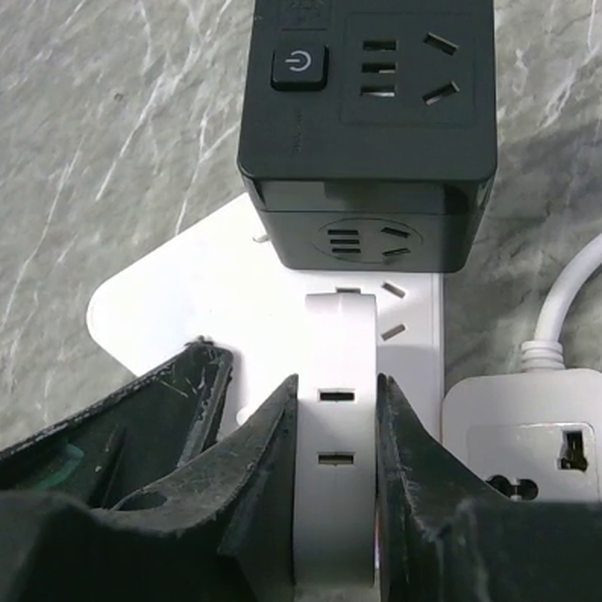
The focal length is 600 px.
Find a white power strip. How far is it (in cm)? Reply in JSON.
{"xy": [217, 284], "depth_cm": 19.1}
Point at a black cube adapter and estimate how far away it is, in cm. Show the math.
Position in the image: (369, 140)
Opposite edges: (241, 122), (495, 122)
Size in pixels = 495 − 241 = 254 px
Actual size ≈ 5.8 cm
Depth = focal length × actual size / size in pixels = 600 × 5.8 / 254 = 13.7 cm
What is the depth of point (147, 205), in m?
0.320
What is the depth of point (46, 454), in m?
0.166
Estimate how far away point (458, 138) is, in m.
0.131
